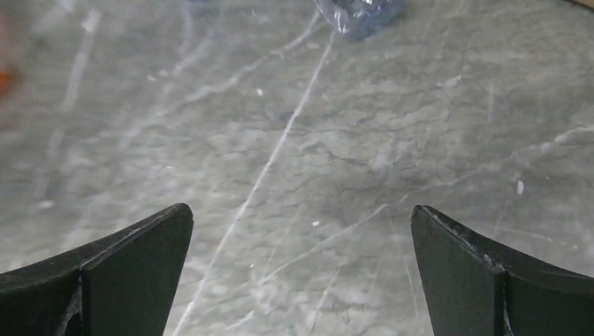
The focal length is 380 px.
nearer the camera? the spot at pixel (524, 50) or the spot at pixel (82, 74)
Answer:
I'd say the spot at pixel (524, 50).
What distance is the spot at pixel (533, 32) from the camera at? Answer in centimeters.
Answer:
The camera is 26.2 cm from the spot at pixel (533, 32).
the depth at the spot at pixel (248, 42)? Answer in centimeters.
Answer:
I'd estimate 30.5 cm.
How far away from the viewer does the spot at pixel (281, 210) sit? Answer in centimeters.
Answer:
25.4 cm, roughly.
How far apart are the spot at pixel (89, 196) and the spot at pixel (281, 210) in real space, point to point? Answer in centimeters.
Answer:
Somewhere around 14.4 cm.
Estimate depth: the spot at pixel (416, 39). Answer in centimeters.
Answer:
Estimated at 27.7 cm.
